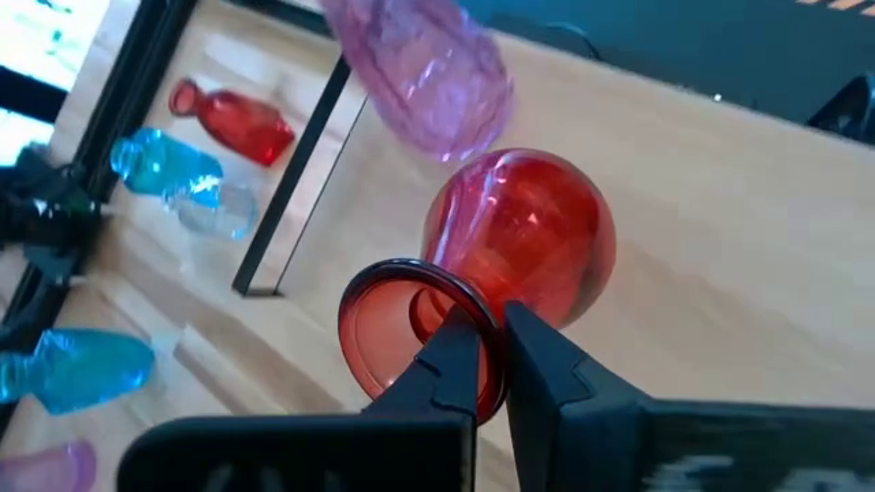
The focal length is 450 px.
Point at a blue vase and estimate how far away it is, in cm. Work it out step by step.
Pixel: (86, 366)
Endpoints: (77, 330), (77, 409)
Size in the image = 409 - 330 = 79 px
Actual size: about 8.2 cm
Distance from the camera = focal length * actual size / size in the image = 450 * 8.2 / 79 = 46.7 cm
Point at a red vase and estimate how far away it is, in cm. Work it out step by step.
Pixel: (241, 120)
Endpoints: (219, 143), (243, 95)
Size in the image = sqrt((243 - 219)^2 + (143 - 95)^2) = 54 px
Actual size: about 5.3 cm
Distance from the camera = focal length * actual size / size in the image = 450 * 5.3 / 54 = 44.2 cm
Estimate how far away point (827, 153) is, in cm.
18.4
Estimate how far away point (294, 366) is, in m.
0.452
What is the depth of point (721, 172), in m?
0.198
